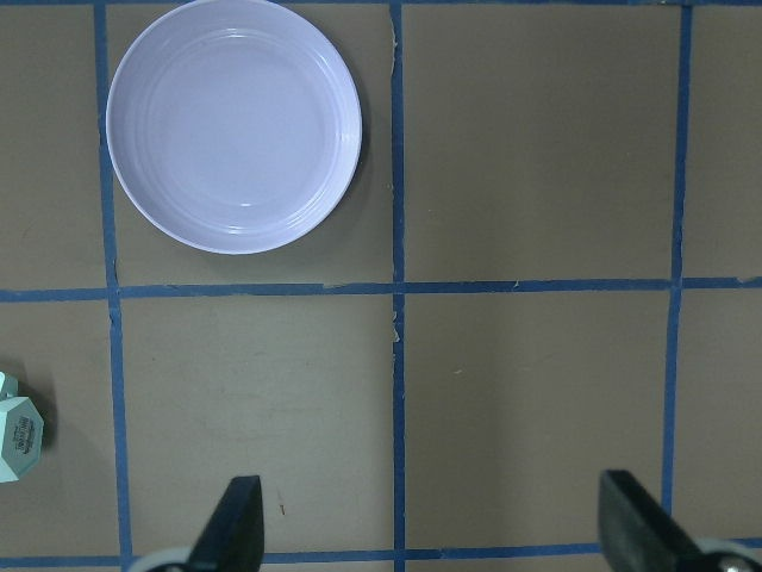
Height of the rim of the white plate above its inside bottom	0.015 meters
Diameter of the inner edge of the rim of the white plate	0.184 meters
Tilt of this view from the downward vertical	5°
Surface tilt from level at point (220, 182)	3°
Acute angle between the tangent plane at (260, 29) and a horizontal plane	21°
